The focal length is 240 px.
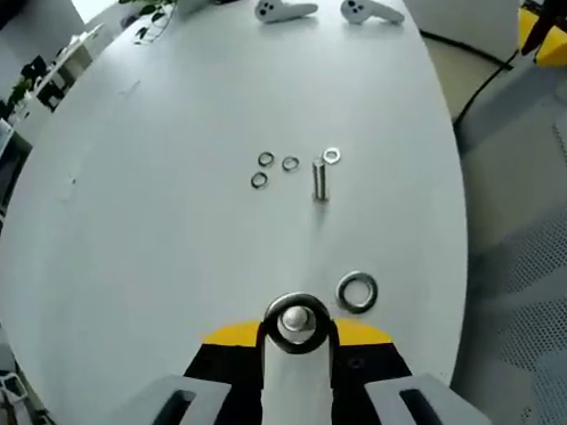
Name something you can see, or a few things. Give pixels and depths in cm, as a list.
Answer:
- bolt [320,180]: 19.4 cm
- white table [186,86]: 35.0 cm

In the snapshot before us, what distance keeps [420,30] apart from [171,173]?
227.6cm

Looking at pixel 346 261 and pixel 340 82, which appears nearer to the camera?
pixel 346 261

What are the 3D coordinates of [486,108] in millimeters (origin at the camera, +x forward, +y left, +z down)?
(189, -237, -124)

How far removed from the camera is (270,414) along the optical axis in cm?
16.0

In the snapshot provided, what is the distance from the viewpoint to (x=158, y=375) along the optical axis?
0.185 m

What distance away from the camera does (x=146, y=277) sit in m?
0.228

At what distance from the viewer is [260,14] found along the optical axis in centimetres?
38.1

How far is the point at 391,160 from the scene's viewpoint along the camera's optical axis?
0.233m

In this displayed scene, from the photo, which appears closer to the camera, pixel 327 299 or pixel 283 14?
pixel 327 299

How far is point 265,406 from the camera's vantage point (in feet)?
0.538

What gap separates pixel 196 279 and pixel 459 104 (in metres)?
1.606

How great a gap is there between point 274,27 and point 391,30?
0.239 meters

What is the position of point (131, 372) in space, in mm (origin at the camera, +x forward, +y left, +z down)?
(188, 175, 180)

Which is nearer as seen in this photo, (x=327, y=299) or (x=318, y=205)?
(x=327, y=299)

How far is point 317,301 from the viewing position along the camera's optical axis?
0.428ft

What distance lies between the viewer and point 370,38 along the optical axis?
33.3 cm

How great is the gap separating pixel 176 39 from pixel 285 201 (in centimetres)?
58.3
